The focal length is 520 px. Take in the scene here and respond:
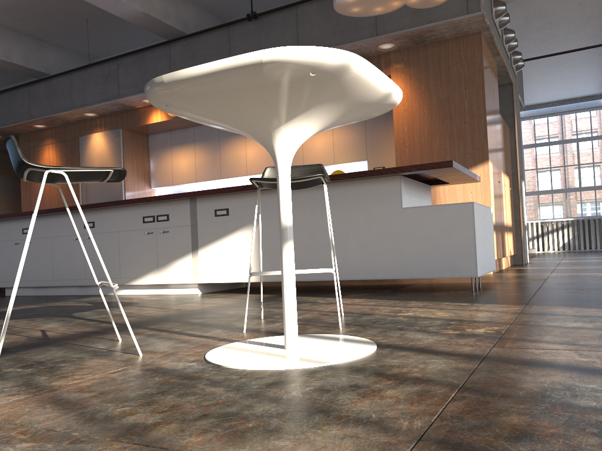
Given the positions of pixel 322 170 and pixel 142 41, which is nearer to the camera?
pixel 322 170

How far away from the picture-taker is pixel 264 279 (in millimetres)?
4581

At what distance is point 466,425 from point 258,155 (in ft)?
23.1

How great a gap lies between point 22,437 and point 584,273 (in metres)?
5.12

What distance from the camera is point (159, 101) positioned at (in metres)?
1.79

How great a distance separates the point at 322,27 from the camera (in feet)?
20.1

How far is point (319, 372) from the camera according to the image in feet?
5.08

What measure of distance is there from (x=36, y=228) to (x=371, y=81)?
18.0 feet

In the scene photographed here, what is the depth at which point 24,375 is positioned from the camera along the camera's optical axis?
1706 mm

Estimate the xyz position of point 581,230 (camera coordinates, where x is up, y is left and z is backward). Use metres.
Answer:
(0.16, -6.65, -13.38)

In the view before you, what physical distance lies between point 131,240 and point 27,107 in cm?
485

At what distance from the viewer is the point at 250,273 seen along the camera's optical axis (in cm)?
248

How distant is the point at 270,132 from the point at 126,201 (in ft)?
12.3

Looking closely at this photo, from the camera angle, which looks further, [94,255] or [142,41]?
[142,41]

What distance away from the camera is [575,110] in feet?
45.1

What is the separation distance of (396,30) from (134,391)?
17.2 feet

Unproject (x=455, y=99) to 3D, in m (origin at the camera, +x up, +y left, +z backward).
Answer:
(1.56, -1.51, -5.93)

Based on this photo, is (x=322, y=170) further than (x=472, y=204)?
No

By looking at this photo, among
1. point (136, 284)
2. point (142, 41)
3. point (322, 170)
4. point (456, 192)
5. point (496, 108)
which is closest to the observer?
point (322, 170)

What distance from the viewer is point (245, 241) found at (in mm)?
4675

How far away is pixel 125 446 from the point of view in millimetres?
1013

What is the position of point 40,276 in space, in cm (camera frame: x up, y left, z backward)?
(-46, 321, -591)

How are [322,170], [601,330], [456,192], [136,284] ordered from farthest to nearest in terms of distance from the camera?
[456,192] > [136,284] > [322,170] > [601,330]
